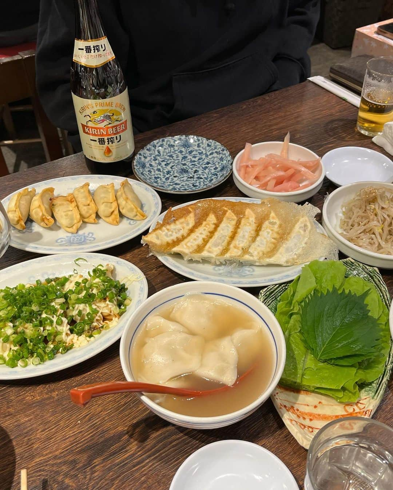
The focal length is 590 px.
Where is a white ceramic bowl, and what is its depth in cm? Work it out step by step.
Pixel: (222, 294)
Endpoints: (123, 331), (284, 360)
Span in the image = √((284 - 123)² + (360 - 331)²) = 164 px
Actual span ≈ 15.6 cm
Depth = focal length × actual span / span in the image = 590 × 15.6 / 164 = 56.1 cm
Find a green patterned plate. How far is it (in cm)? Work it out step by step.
Pixel: (319, 405)
Endpoints: (307, 448), (357, 262)
Span in the image = √((357 - 307)² + (448 - 262)²) = 193 px
Actual span ≈ 18.2 cm
Depth = focal length × actual span / span in the image = 590 × 18.2 / 193 = 55.6 cm
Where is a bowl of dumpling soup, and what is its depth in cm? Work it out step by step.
Pixel: (204, 352)
Endpoints: (122, 337), (282, 368)
Span in the image = √((282 - 122)² + (368 - 337)²) = 163 px
Actual span ≈ 15.6 cm
Depth = focal length × actual span / span in the image = 590 × 15.6 / 163 = 56.5 cm
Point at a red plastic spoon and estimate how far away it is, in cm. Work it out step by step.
Pixel: (124, 387)
Endpoints: (70, 393), (252, 369)
Span in the image = √((252 - 70)² + (393 - 369)²) = 184 px
Actual span ≈ 15.4 cm
Depth = focal length × actual span / span in the image = 590 × 15.4 / 184 = 49.4 cm
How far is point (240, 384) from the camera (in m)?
0.549
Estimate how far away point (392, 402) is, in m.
0.577
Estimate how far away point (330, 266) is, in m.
0.658
